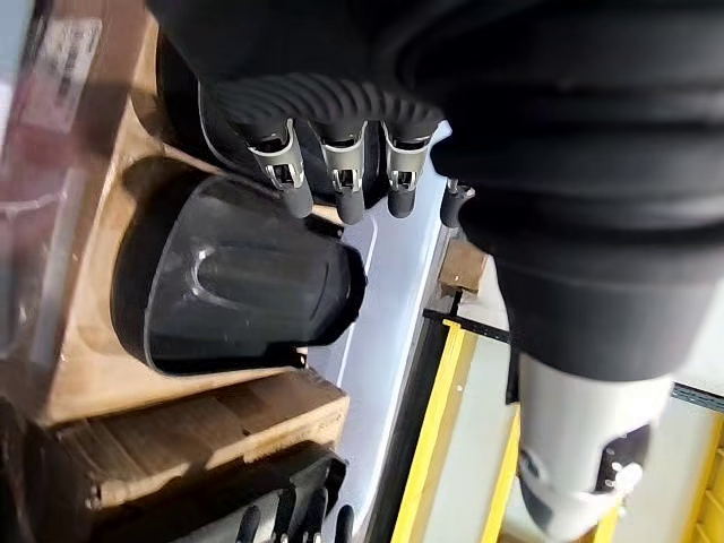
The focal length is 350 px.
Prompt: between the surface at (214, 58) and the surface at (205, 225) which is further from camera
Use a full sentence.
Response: Of the surface at (214, 58) and the surface at (205, 225), the one farther from the camera is the surface at (205, 225).

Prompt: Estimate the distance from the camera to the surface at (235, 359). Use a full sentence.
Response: The surface at (235, 359) sits 0.334m from the camera.

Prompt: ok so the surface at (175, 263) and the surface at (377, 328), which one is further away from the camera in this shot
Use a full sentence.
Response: Of the surface at (175, 263) and the surface at (377, 328), the one sitting further away is the surface at (377, 328).

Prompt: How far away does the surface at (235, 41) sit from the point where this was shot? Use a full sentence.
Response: The depth of the surface at (235, 41) is 0.070m.

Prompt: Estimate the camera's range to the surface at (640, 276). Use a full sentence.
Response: In camera coordinates, the surface at (640, 276) has a depth of 0.048m.

